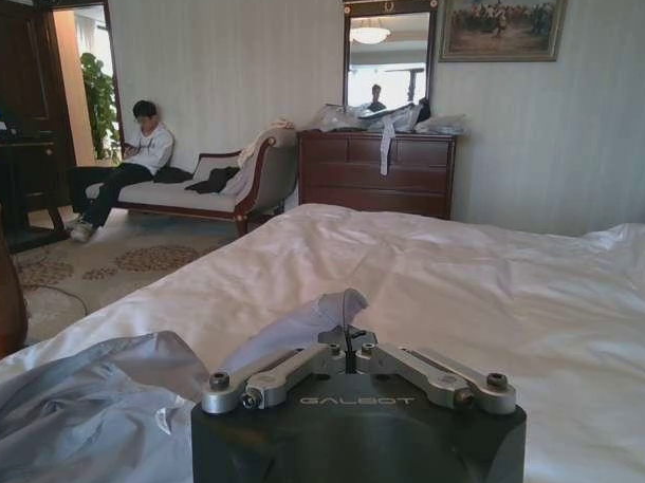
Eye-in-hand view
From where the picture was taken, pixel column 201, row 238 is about 350.6 centimeters away.
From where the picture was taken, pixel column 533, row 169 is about 315.0 centimeters away.
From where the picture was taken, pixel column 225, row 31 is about 367.4 centimeters away.
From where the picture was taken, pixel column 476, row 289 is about 93.4 centimeters away.
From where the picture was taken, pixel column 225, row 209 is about 324.8 centimeters away.
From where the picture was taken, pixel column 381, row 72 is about 328.2 centimeters away.
